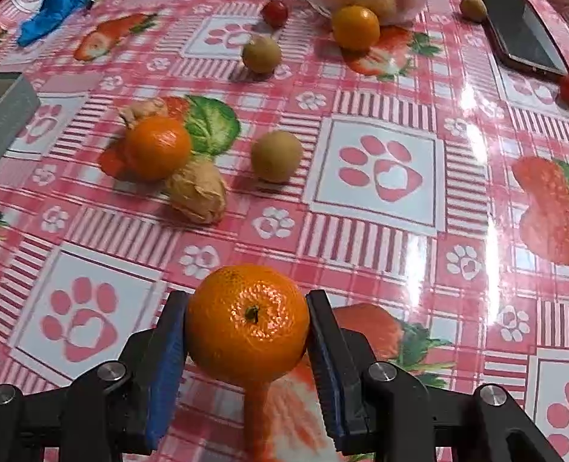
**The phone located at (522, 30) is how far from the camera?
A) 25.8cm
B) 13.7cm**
A)

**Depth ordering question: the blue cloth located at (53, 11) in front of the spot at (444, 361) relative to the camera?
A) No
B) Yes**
A)

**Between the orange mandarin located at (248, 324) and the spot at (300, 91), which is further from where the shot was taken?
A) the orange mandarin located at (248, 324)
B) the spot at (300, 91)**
B)

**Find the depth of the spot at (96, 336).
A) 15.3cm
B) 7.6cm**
A)

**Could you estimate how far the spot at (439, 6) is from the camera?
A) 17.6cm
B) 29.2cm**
B)

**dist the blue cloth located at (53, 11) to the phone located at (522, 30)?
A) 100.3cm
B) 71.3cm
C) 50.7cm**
C)

